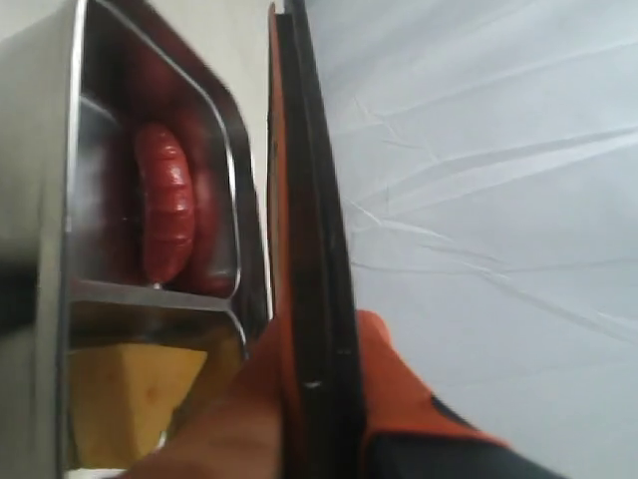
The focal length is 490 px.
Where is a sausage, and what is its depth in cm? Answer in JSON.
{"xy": [169, 204], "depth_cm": 27.4}
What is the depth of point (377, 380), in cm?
8.5
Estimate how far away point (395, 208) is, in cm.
71.9
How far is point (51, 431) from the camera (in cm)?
13.2
